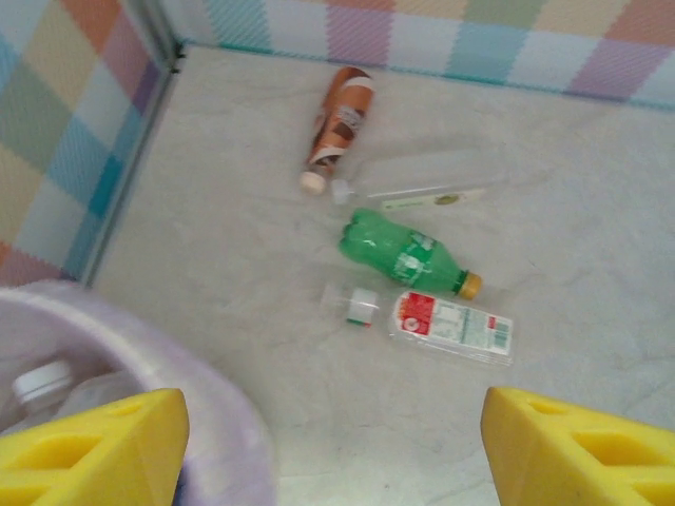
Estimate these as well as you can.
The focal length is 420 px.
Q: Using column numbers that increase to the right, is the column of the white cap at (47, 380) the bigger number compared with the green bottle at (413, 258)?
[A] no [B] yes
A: A
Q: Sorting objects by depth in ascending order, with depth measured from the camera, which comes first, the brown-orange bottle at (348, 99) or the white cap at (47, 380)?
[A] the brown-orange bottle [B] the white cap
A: B
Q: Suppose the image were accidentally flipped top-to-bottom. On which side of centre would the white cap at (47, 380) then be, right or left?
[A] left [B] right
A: A
